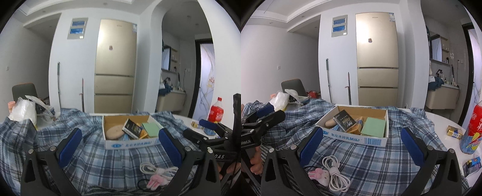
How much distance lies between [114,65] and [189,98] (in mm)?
1796

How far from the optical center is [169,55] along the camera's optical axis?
5.748 ft

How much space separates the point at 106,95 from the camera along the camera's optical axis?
1.168 m

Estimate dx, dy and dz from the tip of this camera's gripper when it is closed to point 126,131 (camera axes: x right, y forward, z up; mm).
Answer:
(19, 156, -61)

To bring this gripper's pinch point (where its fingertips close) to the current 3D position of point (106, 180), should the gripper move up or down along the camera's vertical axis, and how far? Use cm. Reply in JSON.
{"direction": "down", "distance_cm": 14.7}

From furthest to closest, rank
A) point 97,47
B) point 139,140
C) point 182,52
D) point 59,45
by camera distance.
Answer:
point 182,52, point 59,45, point 97,47, point 139,140

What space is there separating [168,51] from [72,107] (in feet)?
7.991

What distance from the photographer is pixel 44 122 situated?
0.291m

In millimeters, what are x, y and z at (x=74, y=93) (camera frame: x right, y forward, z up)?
(-830, 1515, 155)

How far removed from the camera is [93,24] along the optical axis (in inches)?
47.93

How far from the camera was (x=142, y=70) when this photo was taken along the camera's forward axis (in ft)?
4.870

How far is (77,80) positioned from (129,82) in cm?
90.8

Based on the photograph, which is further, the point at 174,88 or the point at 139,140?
the point at 174,88

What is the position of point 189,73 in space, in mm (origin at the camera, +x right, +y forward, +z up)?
(1592, 1633, 660)

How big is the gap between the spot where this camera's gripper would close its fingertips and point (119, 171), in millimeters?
151

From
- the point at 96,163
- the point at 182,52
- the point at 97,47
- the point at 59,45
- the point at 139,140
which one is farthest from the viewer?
the point at 182,52

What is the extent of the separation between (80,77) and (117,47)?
2.734ft

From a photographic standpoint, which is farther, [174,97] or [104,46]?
[174,97]

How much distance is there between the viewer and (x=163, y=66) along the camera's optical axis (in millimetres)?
1923

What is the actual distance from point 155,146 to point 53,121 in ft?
1.420

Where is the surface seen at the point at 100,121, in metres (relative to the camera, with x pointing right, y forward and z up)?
(-0.099, 0.432, -0.094)

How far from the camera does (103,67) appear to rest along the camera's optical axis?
3.484ft

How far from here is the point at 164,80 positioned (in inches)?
72.63

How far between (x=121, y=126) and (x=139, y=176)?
0.197m

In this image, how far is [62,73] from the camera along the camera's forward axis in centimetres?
136.1

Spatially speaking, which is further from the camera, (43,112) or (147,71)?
(147,71)

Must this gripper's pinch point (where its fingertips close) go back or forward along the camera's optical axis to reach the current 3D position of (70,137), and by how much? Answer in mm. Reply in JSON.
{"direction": "back", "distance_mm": 52}
